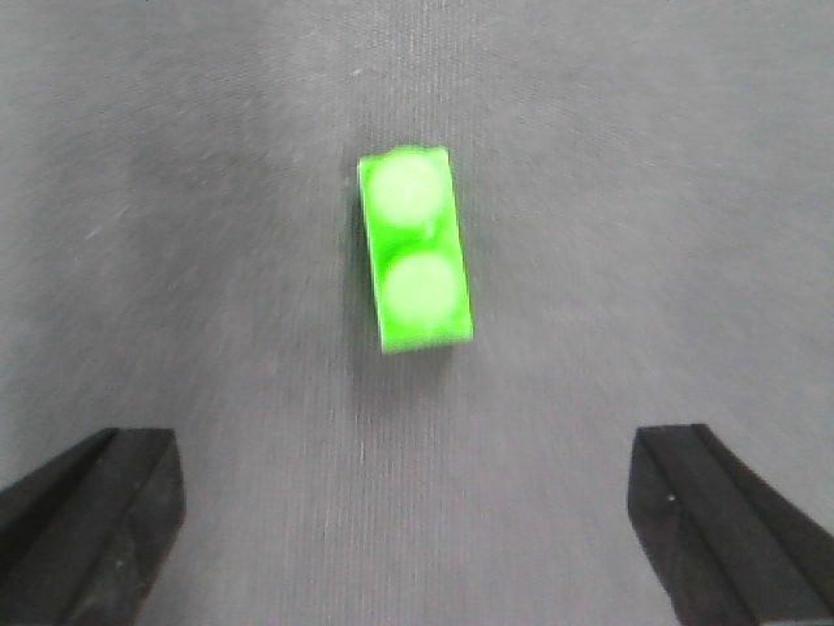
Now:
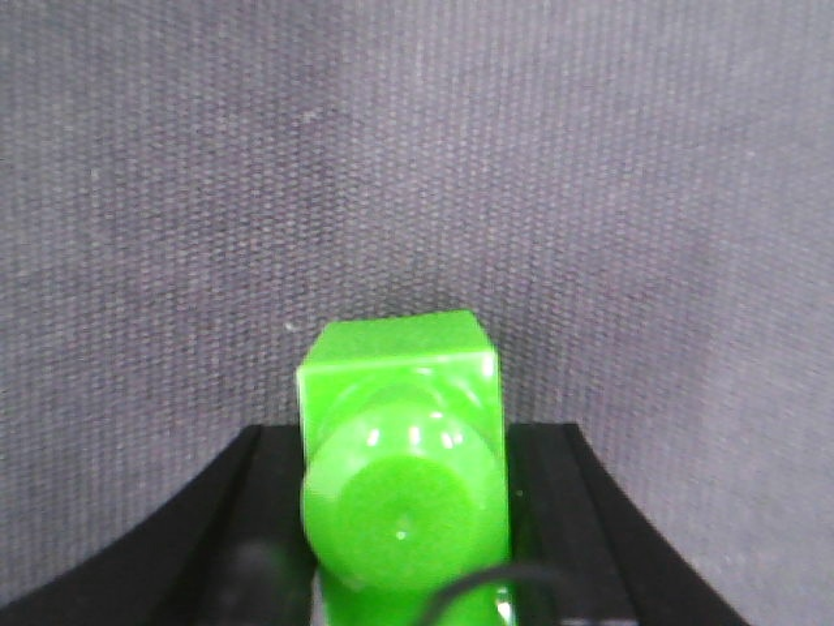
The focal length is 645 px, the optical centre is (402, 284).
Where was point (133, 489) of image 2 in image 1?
[268, 276]
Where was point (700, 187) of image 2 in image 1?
[579, 100]
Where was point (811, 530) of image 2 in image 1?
[660, 295]
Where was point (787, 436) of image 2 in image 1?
[640, 238]
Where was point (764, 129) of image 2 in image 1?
[611, 69]
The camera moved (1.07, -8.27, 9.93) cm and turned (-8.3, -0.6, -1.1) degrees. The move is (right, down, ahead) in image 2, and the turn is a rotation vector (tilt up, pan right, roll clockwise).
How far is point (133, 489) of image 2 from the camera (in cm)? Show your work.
Match in image 1: (268, 276)
Lens distortion: small
Without the rotation = (268, 276) rotated by (8.3, 0.6, 1.1) degrees = (274, 179)
Shift in y = 179 - 489 = -310 px
Pixels from centre = 179 - 284 = -105 px
Depth = (focal length * move down - pixels from centre * move ahead) / shift = (645 * (-8.27) - (-105) * 9.93) / (-310) = (-5334.15 - (-1042.65)) / (-310) = -4291.5 / (-310) = 13.8 cm
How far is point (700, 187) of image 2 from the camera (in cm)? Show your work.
Match in image 1: (579, 100)
Lens distortion: small
Without the rotation = (579, 100) rotated by (8.3, 0.6, 1.1) degrees = (601, -3)
Shift in y = -3 - 187 = -190 px
Pixels from centre = -3 - 284 = -287 px
Depth = (focal length * move down - pixels from centre * move ahead) / shift = (645 * (-8.27) - (-287) * 9.93) / (-190) = (-5334.15 - (-2849.91)) / (-190) = -2484.24 / (-190) = 13.1 cm
